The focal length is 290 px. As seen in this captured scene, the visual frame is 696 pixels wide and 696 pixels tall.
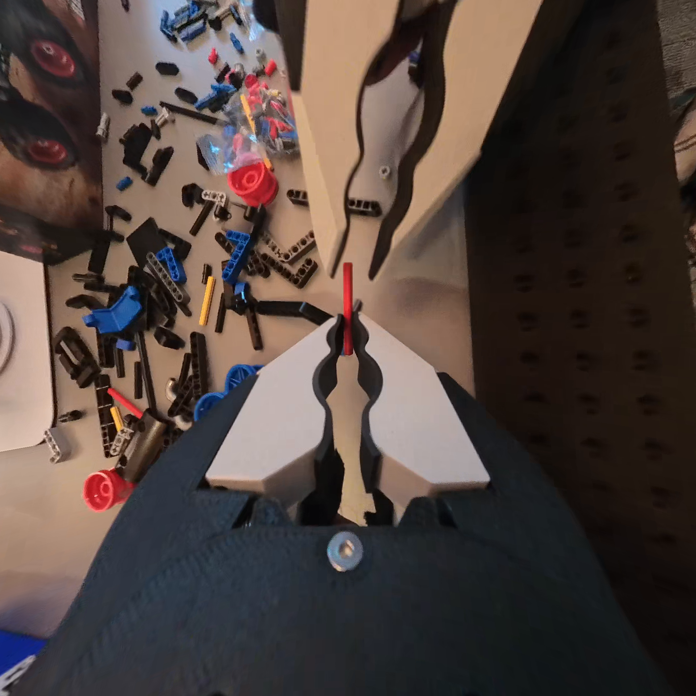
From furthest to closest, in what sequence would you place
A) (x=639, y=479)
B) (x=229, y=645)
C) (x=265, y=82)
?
(x=265, y=82) → (x=639, y=479) → (x=229, y=645)

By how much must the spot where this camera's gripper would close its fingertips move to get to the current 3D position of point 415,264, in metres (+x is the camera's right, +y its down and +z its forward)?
(0.045, -0.040, 0.043)

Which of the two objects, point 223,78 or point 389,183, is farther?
point 223,78

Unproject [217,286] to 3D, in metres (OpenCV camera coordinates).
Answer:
(-0.105, -0.049, 0.235)

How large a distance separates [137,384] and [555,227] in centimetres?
31.5

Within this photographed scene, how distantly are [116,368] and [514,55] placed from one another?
32.3 centimetres

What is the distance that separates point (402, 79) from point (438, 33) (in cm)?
14.9

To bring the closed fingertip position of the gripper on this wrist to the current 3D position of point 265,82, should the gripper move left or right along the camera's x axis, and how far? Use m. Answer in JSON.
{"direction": "left", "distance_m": 0.066}

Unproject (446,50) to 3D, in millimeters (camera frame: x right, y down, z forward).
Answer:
(30, -90, 89)

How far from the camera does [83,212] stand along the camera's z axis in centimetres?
25.5

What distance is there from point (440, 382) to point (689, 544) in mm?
155

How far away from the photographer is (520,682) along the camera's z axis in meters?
0.037

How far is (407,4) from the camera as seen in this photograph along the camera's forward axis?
10.4 cm

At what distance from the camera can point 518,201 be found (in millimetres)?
163

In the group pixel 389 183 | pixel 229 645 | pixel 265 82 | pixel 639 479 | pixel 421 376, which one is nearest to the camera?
pixel 229 645

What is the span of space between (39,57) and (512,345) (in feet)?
1.374

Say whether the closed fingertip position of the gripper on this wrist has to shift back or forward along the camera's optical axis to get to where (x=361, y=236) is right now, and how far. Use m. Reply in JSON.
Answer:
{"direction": "forward", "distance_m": 0.054}

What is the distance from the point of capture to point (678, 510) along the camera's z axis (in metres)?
0.135

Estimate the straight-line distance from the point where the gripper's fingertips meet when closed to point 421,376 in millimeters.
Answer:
67

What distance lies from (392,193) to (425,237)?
0.041 metres

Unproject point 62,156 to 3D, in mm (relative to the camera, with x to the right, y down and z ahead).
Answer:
(-239, -161, 245)

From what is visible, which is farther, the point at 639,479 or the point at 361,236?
the point at 361,236

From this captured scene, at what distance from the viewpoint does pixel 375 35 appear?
85 mm

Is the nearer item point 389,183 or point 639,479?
point 639,479

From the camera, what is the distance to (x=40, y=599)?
261 millimetres

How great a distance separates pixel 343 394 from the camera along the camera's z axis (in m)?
0.201

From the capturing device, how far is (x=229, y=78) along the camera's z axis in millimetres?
237
